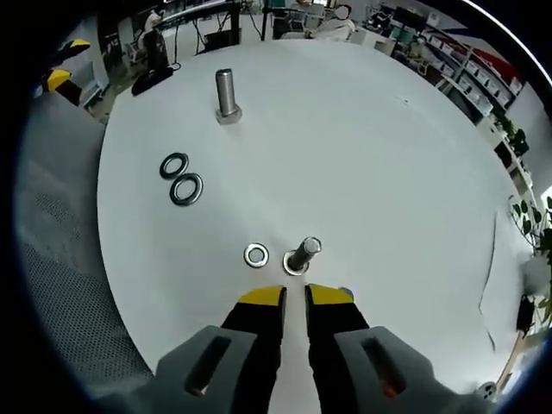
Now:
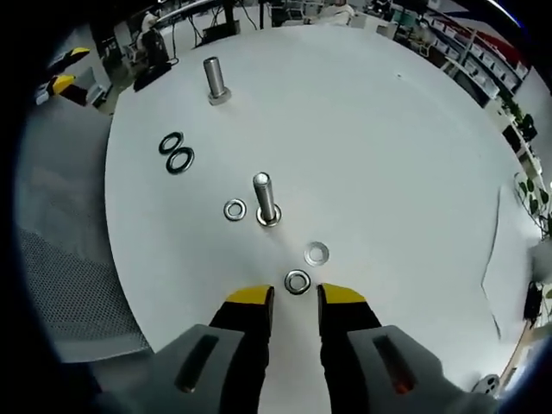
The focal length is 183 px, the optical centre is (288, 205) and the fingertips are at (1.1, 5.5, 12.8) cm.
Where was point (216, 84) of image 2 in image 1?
[226, 100]
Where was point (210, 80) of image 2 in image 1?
[221, 96]
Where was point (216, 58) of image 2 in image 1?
[230, 70]
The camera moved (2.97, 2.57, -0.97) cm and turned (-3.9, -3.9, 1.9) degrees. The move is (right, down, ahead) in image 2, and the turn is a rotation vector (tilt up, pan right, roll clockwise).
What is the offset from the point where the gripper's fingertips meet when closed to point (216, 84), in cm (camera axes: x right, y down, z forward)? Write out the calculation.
In image 1: (226, 100)
Lens distortion: too large to triangulate
Estimated depth ≈ 18.1 cm
Right of the camera ≈ -9.3 cm
Down from the camera ≈ -15.5 cm
Offset = (right, down, depth) - fingertips = (-9.3, -15.5, 18.1) - (1.1, 5.5, 12.8) = (-10.4, -21.0, 5.3) cm
Between the fingers? no
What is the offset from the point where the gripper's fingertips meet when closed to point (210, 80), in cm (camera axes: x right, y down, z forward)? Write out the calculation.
In image 1: (221, 96)
Lens distortion: too large to triangulate
Estimated depth ≈ 17.5 cm
Right of the camera ≈ -9.9 cm
Down from the camera ≈ -15.8 cm
Offset = (right, down, depth) - fingertips = (-9.9, -15.8, 17.5) - (1.1, 5.5, 12.8) = (-11.0, -21.3, 4.7) cm
Between the fingers? no
